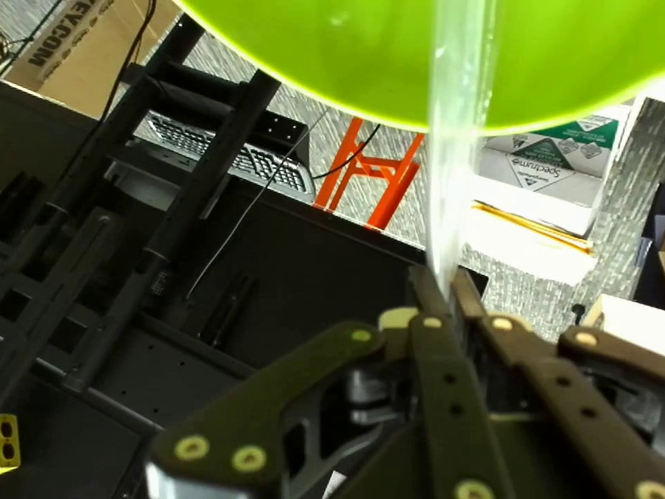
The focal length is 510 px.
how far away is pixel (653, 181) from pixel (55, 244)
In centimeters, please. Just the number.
187.3
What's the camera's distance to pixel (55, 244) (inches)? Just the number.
43.8
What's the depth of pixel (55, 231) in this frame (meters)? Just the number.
1.110
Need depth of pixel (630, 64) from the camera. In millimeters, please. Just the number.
136
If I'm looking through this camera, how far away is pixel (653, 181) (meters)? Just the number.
1.772
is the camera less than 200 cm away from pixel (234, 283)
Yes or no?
Yes
